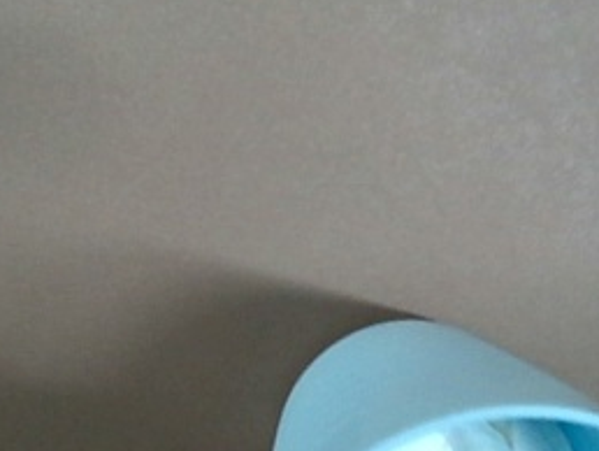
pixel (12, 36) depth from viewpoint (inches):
7.0
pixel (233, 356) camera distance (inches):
7.6
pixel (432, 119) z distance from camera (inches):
7.5
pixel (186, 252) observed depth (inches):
7.4
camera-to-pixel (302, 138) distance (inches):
7.4
